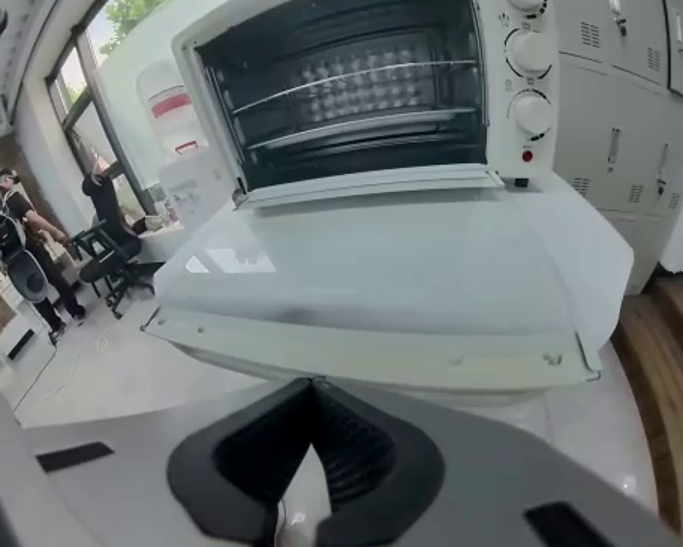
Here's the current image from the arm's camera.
Input: How far back is the point at (146, 105) relative to the point at (261, 180), as seen by the camera?
Output: about 32.7 cm
Input: Which is at a greater distance from the camera, the point at (336, 192) or the point at (372, 90)?
Output: the point at (372, 90)
Input: Looking at this photo, what's the depth of the point at (441, 201)?
Output: about 23.2 cm
Input: Which of the point at (196, 102) and the point at (158, 249) is the camera farther from?
Output: the point at (158, 249)
Input: dist the point at (158, 249) to the point at (261, 180)?
Output: about 201.0 cm
